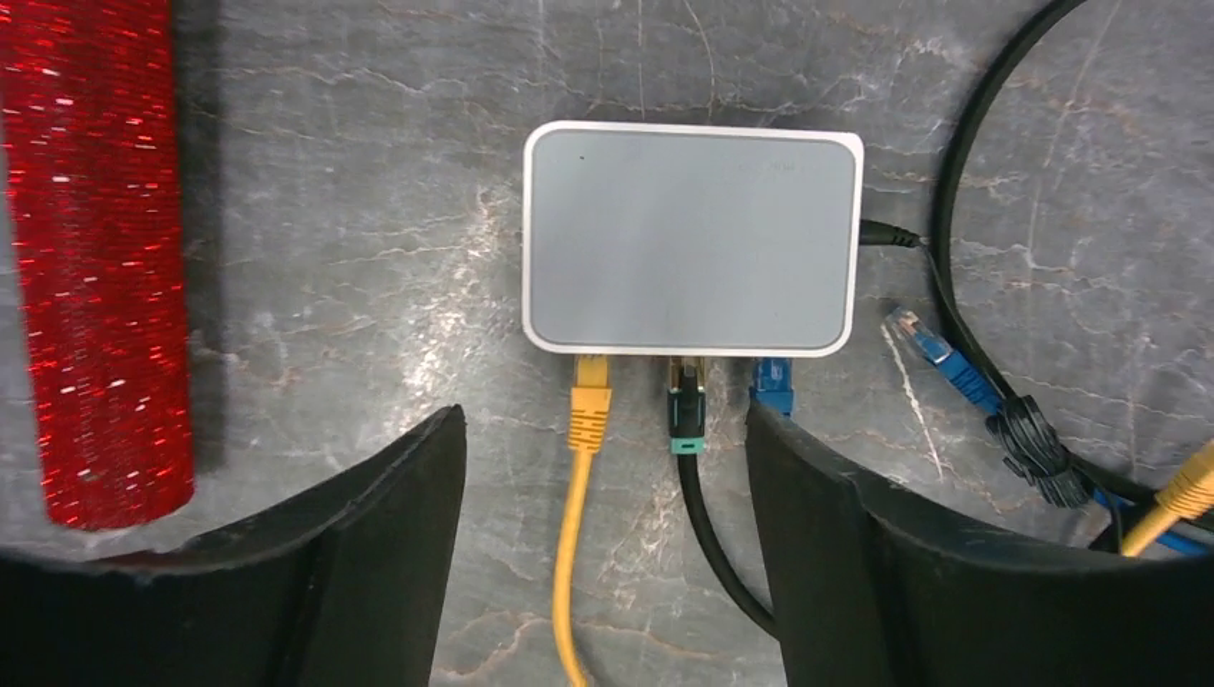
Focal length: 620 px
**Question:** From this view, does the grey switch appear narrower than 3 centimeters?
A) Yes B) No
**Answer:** B

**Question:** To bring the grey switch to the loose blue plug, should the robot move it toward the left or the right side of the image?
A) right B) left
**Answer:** A

